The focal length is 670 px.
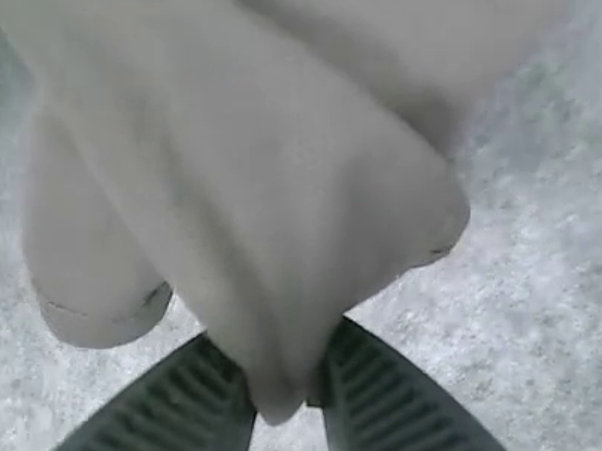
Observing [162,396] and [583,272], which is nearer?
[162,396]

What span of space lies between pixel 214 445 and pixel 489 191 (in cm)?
13.8

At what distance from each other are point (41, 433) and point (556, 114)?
207mm

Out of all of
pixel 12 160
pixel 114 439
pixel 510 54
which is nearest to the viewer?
pixel 114 439

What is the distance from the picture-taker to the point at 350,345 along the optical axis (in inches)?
4.74

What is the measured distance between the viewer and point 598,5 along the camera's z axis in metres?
0.182

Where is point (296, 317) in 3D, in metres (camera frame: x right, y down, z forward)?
(-0.001, 0.017, 0.126)

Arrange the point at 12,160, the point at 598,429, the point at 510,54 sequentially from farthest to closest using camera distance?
the point at 598,429, the point at 12,160, the point at 510,54

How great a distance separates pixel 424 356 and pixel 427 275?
1.23 inches

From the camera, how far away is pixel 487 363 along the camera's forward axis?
232 millimetres

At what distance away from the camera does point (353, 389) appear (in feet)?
0.356

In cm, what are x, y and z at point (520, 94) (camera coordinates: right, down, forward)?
(6.5, -3.9, 19.4)

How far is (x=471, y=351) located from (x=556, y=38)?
0.351 feet

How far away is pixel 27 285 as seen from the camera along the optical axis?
8.93 inches

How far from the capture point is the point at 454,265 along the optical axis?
217 millimetres

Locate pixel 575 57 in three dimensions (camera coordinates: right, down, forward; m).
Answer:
(0.079, -0.048, 0.189)

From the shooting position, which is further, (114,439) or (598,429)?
(598,429)

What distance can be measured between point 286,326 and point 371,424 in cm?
3.1

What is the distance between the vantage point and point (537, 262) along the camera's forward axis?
0.215 m

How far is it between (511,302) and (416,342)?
35mm

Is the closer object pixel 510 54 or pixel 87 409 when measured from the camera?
pixel 510 54

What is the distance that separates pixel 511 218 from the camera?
0.210 m

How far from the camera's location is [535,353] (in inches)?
9.00
